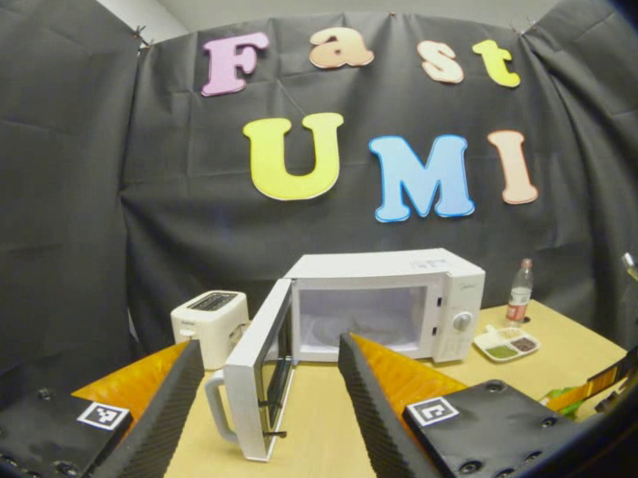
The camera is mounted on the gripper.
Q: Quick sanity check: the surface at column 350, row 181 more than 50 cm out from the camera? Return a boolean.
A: true
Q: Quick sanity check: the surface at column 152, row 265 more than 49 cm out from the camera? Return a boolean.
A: true
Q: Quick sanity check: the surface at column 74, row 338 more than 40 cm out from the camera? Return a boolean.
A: true
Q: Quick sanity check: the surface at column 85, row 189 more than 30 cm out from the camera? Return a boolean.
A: true
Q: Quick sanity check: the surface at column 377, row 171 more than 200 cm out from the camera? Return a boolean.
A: false
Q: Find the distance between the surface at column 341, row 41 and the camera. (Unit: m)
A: 0.977 m
